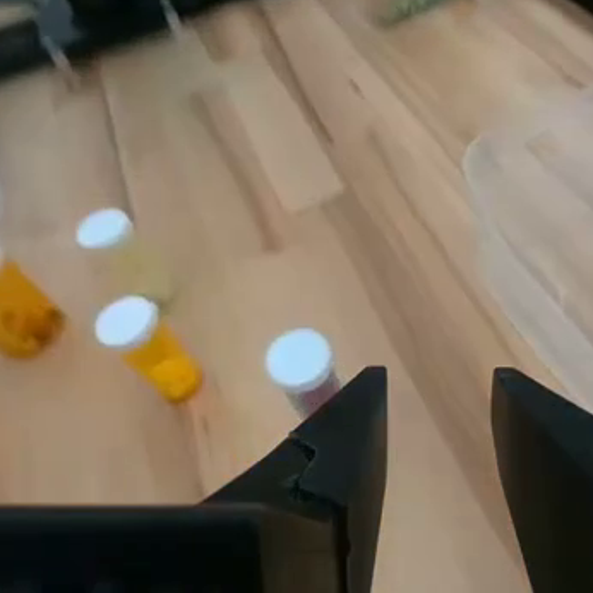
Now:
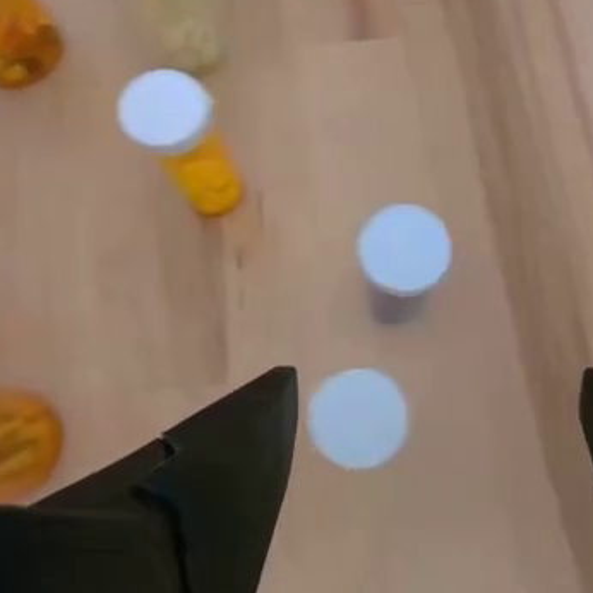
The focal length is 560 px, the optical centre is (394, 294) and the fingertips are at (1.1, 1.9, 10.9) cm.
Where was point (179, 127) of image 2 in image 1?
[135, 327]
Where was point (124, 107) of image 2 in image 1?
[98, 327]
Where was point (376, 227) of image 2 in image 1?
[276, 348]
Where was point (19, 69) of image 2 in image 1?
[32, 341]
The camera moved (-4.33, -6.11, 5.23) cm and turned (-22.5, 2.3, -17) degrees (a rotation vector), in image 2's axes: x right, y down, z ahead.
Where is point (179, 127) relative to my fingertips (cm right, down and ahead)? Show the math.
Match in image 1: (135, 327)
Lens distortion: small
Corrected for the turn = (135, 327) rotated by (22.5, -2.3, 17) degrees = (120, 9)
Shift in y = 9 - 127 = -118 px
Pixels from centre = 9 - 294 = -285 px
Depth = (focal length * move down - pixels from centre * move ahead) / shift = (560 * (-6.11) - (-285) * 5.23) / (-118) = (-3421.6 - (-1490.55)) / (-118) = -1931.05 / (-118) = 16.4 cm
Right of the camera = (x - centre x) * depth / focal length = (179 - 394) * 16.4 / 560 = -6.3 cm
Down from the camera = (y - centre y) * depth / focal length = (127 - 294) * 16.4 / 560 = -4.9 cm
From the fingertips = (right, down, depth) - fingertips = (-6.3, -4.9, 16.4) - (1.1, 1.9, 10.9) = (-7.4, -6.8, 5.5) cm
Between the fingers? no
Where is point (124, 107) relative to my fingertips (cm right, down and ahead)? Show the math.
Match in image 1: (98, 327)
Lens distortion: small
Corrected for the turn = (98, 327) rotated by (22.5, -2.3, 17) degrees = (79, -5)
Shift in y = -5 - 107 = -112 px
Pixels from centre = -5 - 294 = -299 px
Depth = (focal length * move down - pixels from centre * move ahead) / shift = (560 * (-6.11) - (-299) * 5.23) / (-112) = (-3421.6 - (-1563.77)) / (-112) = -1857.83 / (-112) = 16.6 cm
Right of the camera = (x - centre x) * depth / focal length = (124 - 394) * 16.6 / 560 = -8.0 cm
Down from the camera = (y - centre y) * depth / focal length = (107 - 294) * 16.6 / 560 = -5.5 cm
From the fingertips = (right, down, depth) - fingertips = (-8.0, -5.5, 16.6) - (1.1, 1.9, 10.9) = (-9.1, -7.4, 5.7) cm
Between the fingers? no
